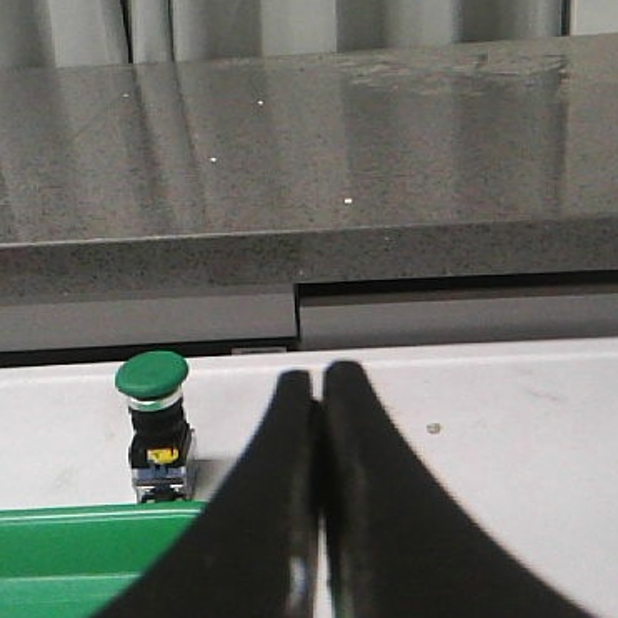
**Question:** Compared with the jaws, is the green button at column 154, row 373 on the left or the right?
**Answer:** Easy: left.

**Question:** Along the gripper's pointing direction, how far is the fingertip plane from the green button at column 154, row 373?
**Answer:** The green button at column 154, row 373 is 272 millimetres ahead.

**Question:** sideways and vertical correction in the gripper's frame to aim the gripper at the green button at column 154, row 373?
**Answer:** Shift 88 millimetres left and 163 millimetres down.

